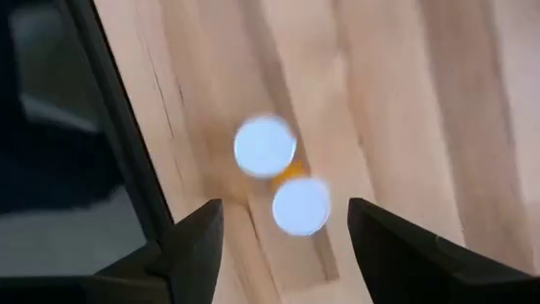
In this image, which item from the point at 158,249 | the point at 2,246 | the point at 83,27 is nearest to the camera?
the point at 158,249

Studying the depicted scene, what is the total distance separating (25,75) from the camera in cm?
17.5

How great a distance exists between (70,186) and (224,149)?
99 mm

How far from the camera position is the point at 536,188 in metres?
0.21

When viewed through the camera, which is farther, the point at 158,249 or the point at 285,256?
the point at 285,256

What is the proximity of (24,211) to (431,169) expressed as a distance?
26.1 cm

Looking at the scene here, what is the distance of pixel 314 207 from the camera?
137 millimetres

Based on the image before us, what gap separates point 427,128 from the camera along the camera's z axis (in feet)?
0.65

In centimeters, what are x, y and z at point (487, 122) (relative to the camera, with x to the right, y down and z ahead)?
(13.7, -1.9, 19.9)

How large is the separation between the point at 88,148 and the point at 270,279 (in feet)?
0.47

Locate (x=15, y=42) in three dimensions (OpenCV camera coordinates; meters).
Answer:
(-0.145, -0.062, 0.172)

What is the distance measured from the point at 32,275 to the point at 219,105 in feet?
0.55

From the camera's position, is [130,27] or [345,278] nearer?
[130,27]

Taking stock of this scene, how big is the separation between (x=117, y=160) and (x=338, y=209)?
0.14 meters

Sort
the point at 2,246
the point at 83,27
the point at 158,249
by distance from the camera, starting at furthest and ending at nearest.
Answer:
the point at 2,246 > the point at 83,27 > the point at 158,249

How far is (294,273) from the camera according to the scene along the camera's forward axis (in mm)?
209

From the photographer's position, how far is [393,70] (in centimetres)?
19.0

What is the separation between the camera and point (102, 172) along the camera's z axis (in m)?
0.19

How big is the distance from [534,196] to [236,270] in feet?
0.67

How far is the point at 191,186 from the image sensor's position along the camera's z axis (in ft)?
0.64

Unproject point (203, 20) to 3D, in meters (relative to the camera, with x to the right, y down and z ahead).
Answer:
(-0.038, -0.075, 0.178)

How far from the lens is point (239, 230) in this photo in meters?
0.20

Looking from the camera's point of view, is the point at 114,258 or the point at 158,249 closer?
the point at 158,249
